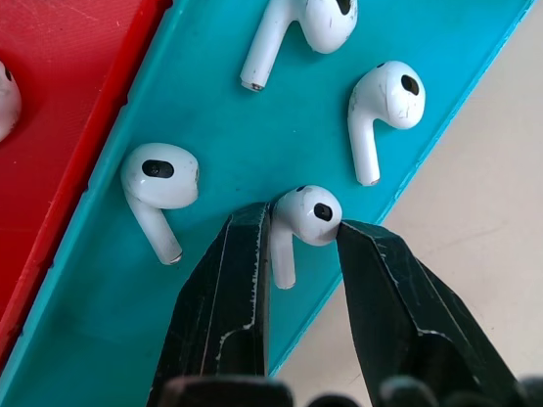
- If you measured straight from the surface at <95, 116> to the shallow blue tray located at <195, 97> with a ruler, what would you get?
[a] 3.0 cm
[b] 1.8 cm
- a
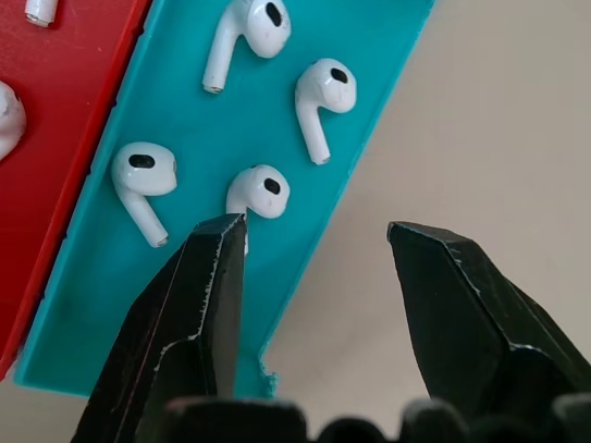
- If you measured straight from the shallow blue tray located at <360, 10> to the surface at <155, 119> with a ruler, what would you get?
[a] 4.4 cm
[b] 2.8 cm
[c] 6.8 cm
[d] 1.8 cm
- c
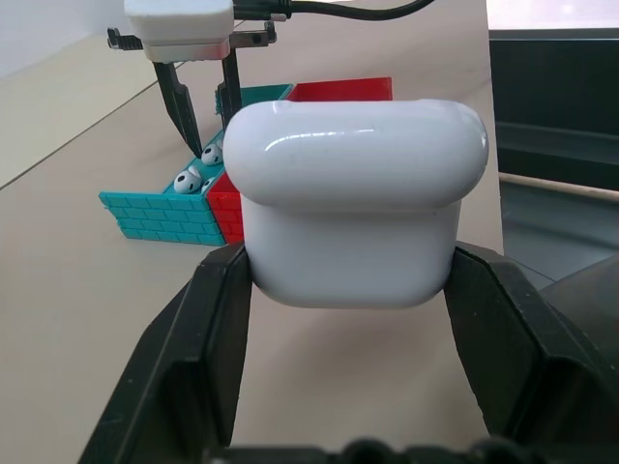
- If you measured straight from the surface at <389, 261> to the white case located at <356, 198> with a ruler, what would you get?
[a] 2.0 cm
[b] 4.7 cm
[c] 7.1 cm
[d] 3.1 cm
- a
